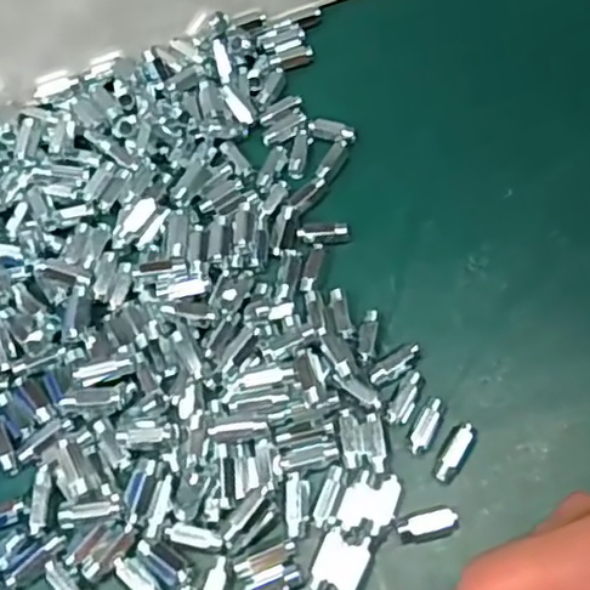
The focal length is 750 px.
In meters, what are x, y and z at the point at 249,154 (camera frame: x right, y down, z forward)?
(-0.026, -0.082, 0.434)

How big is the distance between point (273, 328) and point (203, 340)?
0.117ft

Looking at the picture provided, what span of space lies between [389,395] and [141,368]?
0.406 feet

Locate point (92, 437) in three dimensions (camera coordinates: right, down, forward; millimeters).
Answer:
(-96, 66, 382)

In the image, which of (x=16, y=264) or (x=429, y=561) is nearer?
(x=429, y=561)

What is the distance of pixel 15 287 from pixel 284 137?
167 millimetres

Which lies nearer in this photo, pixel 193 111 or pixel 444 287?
pixel 444 287

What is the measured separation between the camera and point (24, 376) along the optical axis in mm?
398

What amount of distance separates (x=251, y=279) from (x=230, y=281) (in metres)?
0.011

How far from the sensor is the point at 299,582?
346 mm

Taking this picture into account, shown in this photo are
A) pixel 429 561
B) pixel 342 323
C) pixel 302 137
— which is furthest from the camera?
pixel 302 137

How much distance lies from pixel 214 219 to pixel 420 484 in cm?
17.1

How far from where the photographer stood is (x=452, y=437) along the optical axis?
359 mm

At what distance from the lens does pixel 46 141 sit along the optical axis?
0.448 m

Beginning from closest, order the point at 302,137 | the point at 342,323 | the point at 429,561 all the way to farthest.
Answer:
the point at 429,561 < the point at 342,323 < the point at 302,137

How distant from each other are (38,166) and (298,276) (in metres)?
0.169

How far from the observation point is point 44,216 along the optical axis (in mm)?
430

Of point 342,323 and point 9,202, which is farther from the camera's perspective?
point 9,202

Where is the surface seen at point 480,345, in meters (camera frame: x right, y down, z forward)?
(0.095, 0.025, 0.385)

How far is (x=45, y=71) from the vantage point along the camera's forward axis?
0.450 metres

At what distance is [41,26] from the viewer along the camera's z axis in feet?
1.419

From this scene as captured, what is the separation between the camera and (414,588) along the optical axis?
13.76 inches

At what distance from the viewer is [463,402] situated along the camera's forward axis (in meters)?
0.374
